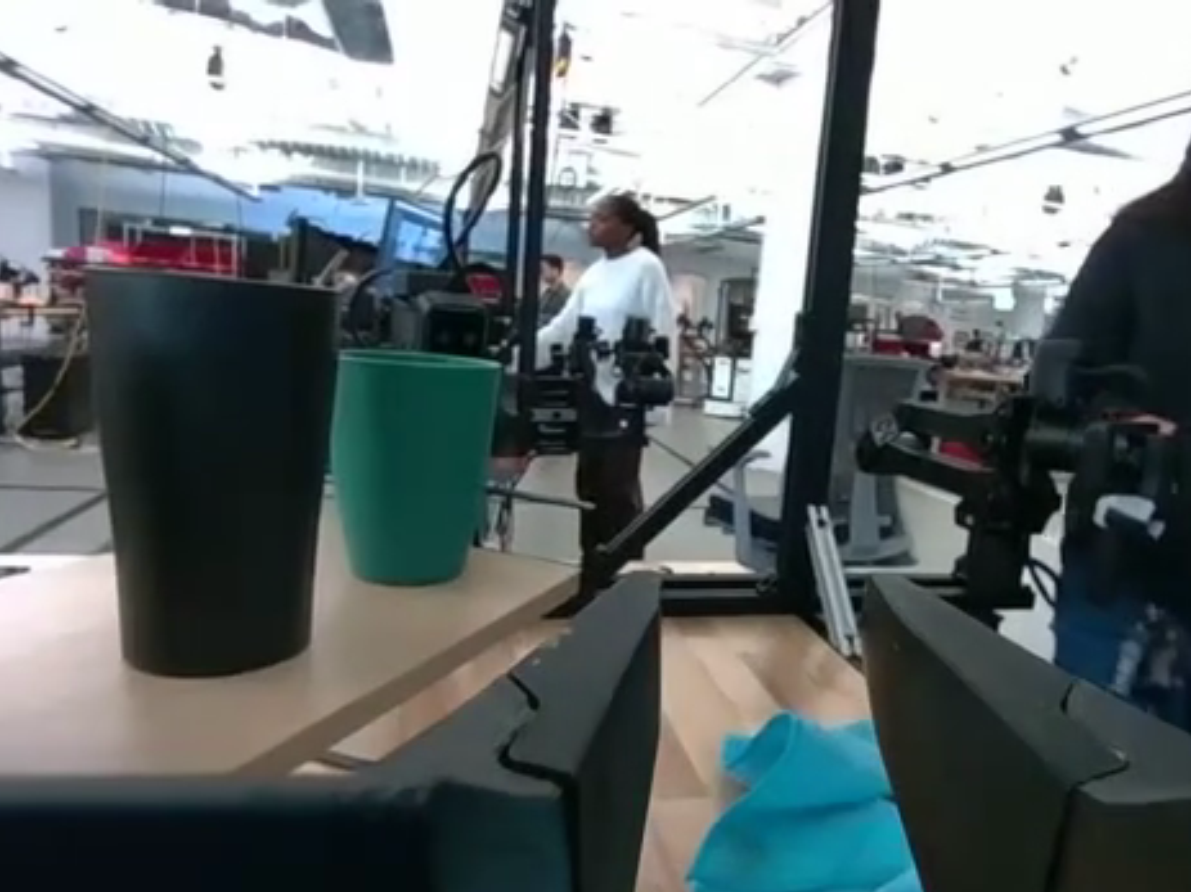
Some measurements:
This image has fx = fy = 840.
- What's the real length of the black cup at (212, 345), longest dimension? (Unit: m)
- 0.128 m
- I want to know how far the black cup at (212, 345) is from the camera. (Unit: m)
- 0.243 m
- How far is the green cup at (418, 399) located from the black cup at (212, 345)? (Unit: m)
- 0.110 m
